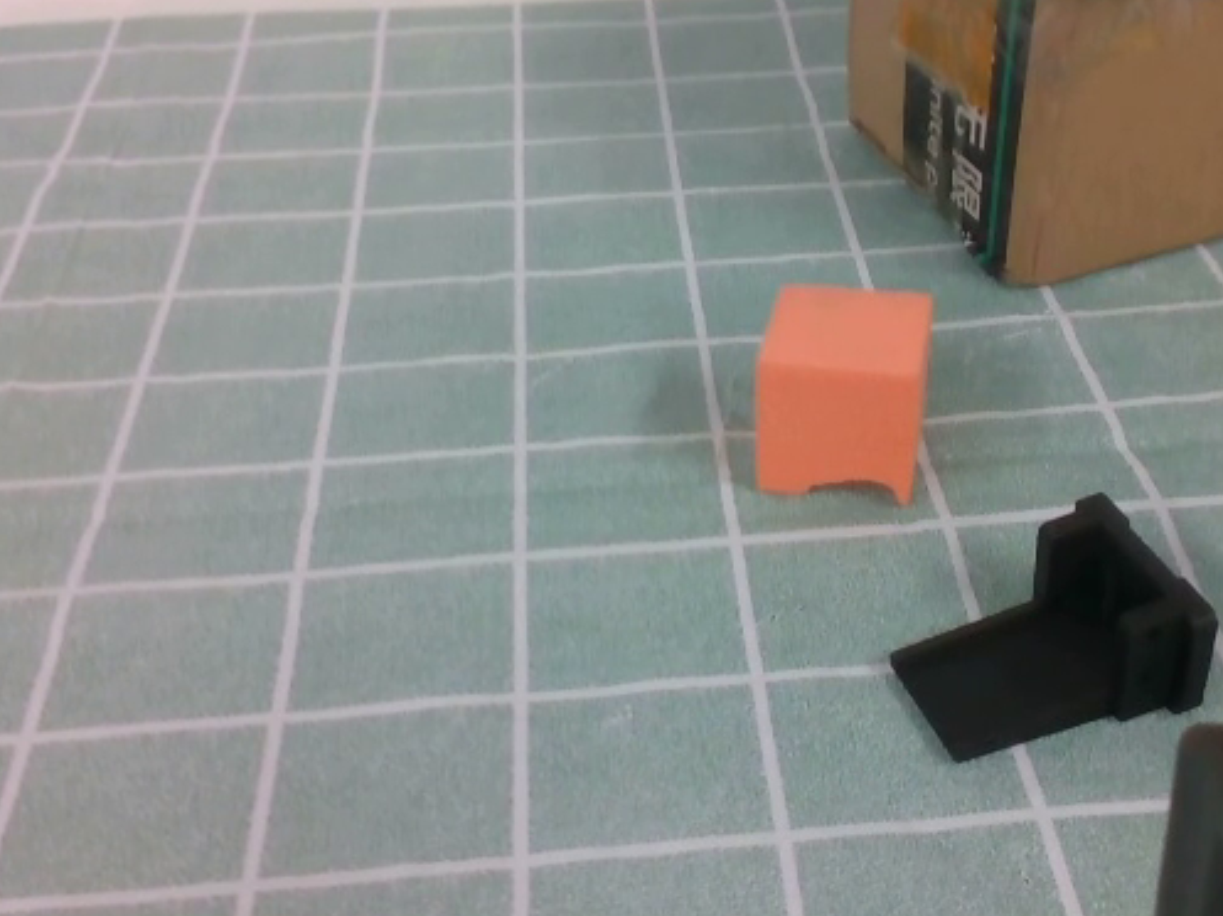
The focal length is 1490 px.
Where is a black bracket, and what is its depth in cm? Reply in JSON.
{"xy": [1059, 626], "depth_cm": 30.7}
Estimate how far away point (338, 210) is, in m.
0.455
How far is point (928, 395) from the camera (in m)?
0.377
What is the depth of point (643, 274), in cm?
42.4
